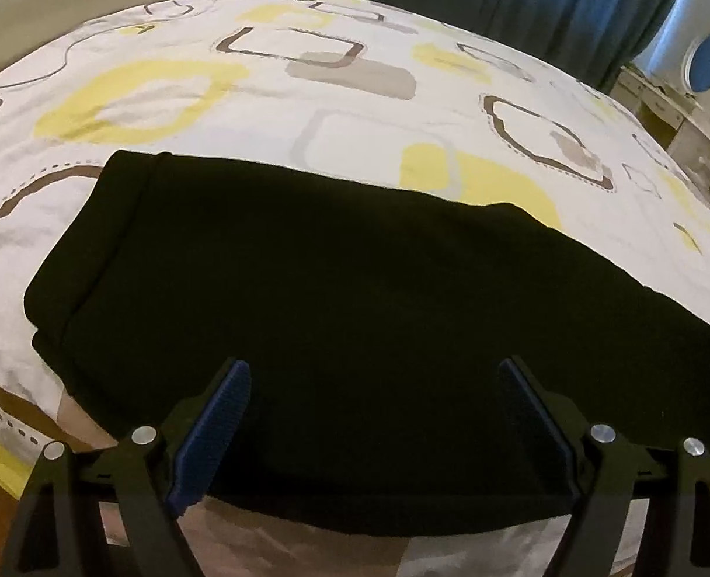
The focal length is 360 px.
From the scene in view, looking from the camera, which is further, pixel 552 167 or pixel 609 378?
pixel 552 167

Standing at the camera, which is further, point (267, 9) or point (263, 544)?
point (267, 9)

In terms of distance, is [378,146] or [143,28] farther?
[143,28]

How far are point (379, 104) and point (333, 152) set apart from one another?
0.146 metres

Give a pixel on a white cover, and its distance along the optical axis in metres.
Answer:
[313,108], 0.361 metres

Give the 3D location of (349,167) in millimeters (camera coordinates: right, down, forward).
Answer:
(-5, -106, 302)

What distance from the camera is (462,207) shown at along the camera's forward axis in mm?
258

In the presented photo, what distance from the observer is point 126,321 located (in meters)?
0.148

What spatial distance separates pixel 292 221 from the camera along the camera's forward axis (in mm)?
207

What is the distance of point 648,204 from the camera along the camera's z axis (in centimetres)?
47.5

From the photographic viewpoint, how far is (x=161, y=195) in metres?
0.186

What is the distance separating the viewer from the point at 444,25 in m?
1.122

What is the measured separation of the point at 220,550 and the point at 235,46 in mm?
622

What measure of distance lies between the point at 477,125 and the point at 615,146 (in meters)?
0.517

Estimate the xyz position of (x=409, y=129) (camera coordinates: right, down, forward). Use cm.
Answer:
(6.0, -18.0, 37.5)

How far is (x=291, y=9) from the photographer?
726mm

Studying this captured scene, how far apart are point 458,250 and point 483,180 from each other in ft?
0.494

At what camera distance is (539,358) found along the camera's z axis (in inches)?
7.89
